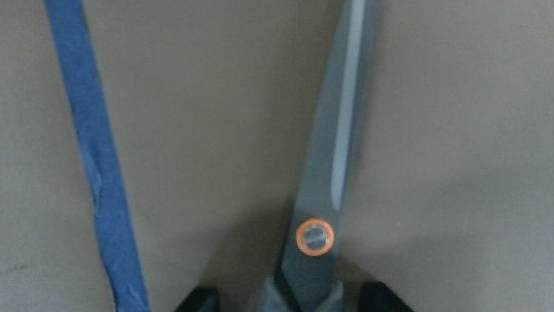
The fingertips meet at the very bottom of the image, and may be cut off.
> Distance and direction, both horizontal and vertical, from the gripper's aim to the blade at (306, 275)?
Getting the TCP in line with the blade at (306, 275) takes 0.4 centimetres to the right and 2.0 centimetres up.
